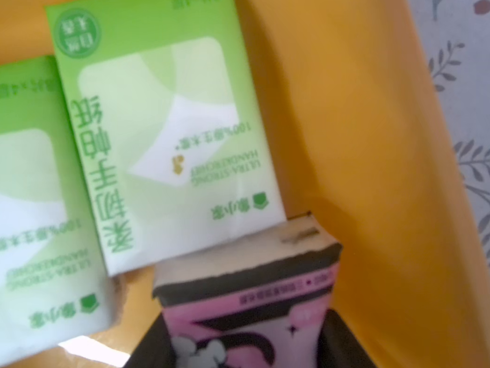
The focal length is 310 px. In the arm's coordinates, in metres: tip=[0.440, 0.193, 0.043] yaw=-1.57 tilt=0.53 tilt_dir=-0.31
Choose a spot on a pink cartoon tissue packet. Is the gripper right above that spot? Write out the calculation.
Pink cartoon tissue packet: at (240, 360)
Spot straight below the gripper: (249, 330)
Gap right in the picture: about -0.006 m
Gap up in the picture: about 0.004 m
Picture right, in the arm's axes = (cos(yaw), sin(yaw)) = (cos(-1.57), sin(-1.57)) = (0.001, -1.000)
Picture up, in the arm's axes = (-sin(yaw), cos(yaw)) = (1.000, 0.001)
Move = gap right * picture right + gap up * picture up = -0.006 * (0.001, -1.000) + 0.004 * (1.000, 0.001) = (0.004, 0.006) m
Goal = tip + move = (0.440, 0.193) + (0.004, 0.006) = (0.444, 0.199) m
Length of the move = sqrt(0.004^2 + 0.006^2) = 0.007 m
Lined up (within 0.02 m)? 0.007 < 0.02, so yes
